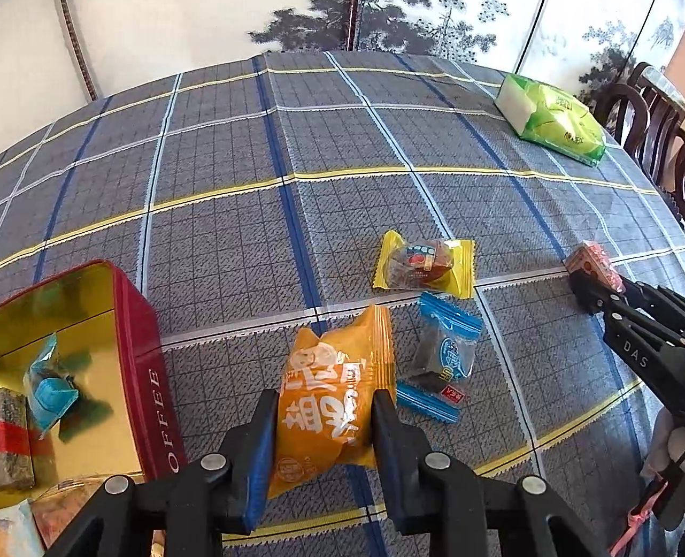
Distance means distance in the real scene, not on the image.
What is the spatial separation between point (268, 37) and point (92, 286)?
0.543 m

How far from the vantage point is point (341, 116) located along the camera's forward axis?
29.3 centimetres

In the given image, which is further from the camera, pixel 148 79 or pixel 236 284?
pixel 148 79

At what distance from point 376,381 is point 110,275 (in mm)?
138

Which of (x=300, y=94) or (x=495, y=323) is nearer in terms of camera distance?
(x=495, y=323)

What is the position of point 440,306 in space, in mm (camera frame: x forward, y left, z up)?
(174, -53, -14)

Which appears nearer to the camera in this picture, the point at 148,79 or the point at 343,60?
the point at 343,60

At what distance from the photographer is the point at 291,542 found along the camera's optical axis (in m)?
0.117

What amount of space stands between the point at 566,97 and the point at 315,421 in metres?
0.460

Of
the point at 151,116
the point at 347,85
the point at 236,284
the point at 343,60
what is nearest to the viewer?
the point at 236,284

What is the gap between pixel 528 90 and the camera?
0.292m

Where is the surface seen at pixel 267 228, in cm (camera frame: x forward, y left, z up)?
(21.1, 4.9, 3.4)

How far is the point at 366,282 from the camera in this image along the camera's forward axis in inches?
7.70

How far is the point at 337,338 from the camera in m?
0.118

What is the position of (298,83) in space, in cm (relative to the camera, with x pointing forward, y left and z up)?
(32.8, 4.7, 22.5)

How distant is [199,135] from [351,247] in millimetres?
188

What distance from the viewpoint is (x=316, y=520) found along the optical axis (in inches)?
4.88

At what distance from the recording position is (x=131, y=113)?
0.966 feet

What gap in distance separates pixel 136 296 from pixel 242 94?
27.0 centimetres

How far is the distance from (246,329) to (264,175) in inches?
4.91

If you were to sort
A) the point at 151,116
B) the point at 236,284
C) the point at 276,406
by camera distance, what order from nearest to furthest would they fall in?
1. the point at 276,406
2. the point at 236,284
3. the point at 151,116

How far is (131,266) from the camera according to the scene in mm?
187

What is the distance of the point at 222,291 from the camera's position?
183 millimetres
